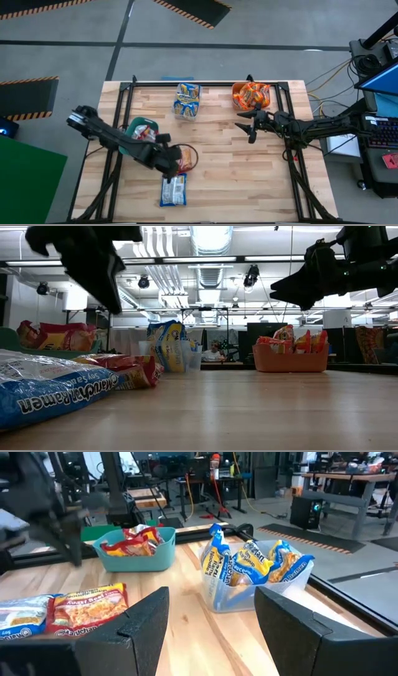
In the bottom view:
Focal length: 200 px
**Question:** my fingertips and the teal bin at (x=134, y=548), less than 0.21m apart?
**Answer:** no

